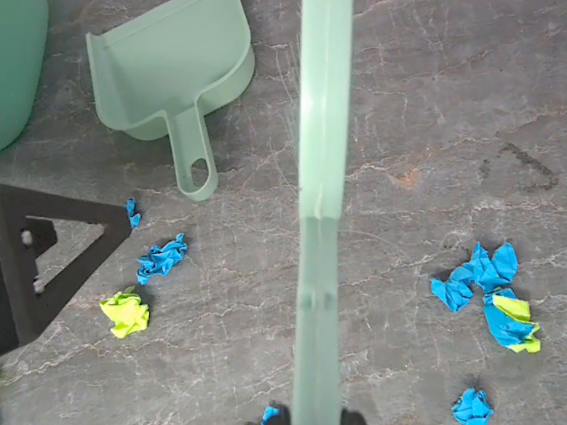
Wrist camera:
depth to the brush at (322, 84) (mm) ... 92
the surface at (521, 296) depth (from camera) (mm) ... 311
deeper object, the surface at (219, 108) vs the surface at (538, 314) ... surface at (219, 108)
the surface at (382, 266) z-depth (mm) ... 339
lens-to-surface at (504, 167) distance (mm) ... 329
